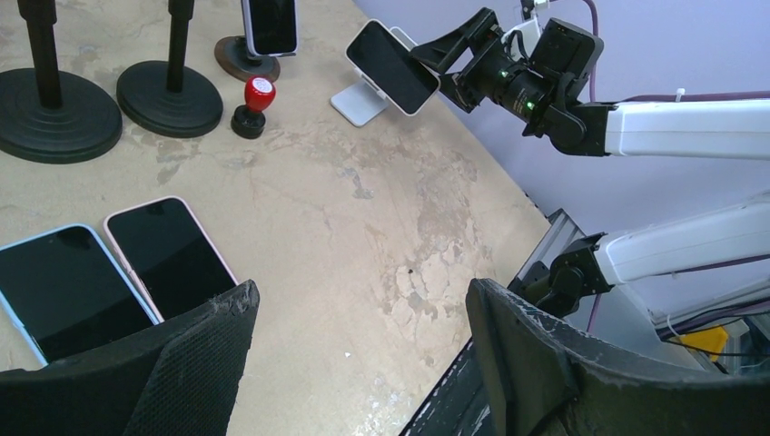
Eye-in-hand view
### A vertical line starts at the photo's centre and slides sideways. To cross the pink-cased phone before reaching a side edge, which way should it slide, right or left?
Left

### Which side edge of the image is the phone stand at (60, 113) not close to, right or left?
Right

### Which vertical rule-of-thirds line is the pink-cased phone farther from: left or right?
Right

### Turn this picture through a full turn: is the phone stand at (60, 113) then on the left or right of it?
Left

